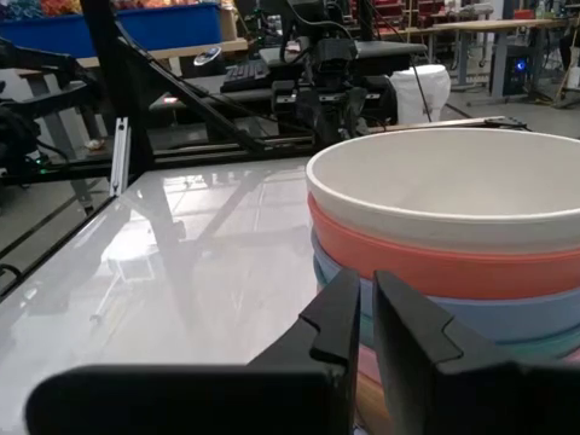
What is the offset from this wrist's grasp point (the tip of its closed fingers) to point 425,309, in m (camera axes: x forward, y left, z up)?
(-0.031, -0.007, 0.001)

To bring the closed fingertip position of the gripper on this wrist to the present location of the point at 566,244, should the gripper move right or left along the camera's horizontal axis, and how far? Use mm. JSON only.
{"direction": "right", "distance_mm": 83}

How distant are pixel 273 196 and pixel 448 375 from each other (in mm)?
592

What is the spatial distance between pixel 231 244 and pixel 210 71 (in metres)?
1.413

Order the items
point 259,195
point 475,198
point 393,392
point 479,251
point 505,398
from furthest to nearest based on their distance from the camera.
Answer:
point 259,195 → point 475,198 → point 479,251 → point 393,392 → point 505,398

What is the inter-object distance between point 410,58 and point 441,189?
1.112 meters

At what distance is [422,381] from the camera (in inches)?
2.58

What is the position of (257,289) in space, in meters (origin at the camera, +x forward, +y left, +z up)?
(0.420, 0.033, -0.076)

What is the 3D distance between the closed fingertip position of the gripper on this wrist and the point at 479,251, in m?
0.061

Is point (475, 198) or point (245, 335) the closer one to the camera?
point (475, 198)

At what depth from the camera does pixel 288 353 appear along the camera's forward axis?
0.205 feet

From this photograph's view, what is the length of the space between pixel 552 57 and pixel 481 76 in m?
0.936

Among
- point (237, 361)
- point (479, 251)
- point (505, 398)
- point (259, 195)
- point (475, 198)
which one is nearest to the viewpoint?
point (505, 398)

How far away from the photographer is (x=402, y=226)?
147 mm

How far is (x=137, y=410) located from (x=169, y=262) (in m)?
0.477

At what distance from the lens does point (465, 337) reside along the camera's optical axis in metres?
0.064

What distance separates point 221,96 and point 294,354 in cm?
116.1

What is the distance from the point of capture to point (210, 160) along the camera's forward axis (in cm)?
82.5

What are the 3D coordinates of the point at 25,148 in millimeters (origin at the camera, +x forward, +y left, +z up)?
(786, 496, 131)

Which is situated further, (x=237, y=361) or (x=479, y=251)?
(x=237, y=361)

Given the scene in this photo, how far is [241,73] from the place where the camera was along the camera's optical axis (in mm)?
1310

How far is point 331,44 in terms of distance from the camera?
1.897 feet

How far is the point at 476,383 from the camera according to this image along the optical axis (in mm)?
50

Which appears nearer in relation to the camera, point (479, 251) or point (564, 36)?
point (479, 251)

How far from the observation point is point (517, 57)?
16.201 feet

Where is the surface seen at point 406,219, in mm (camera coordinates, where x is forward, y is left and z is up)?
(145, -44, -1)

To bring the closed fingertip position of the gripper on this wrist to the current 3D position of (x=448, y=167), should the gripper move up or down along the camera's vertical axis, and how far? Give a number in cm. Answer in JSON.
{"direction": "up", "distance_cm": 5.4}
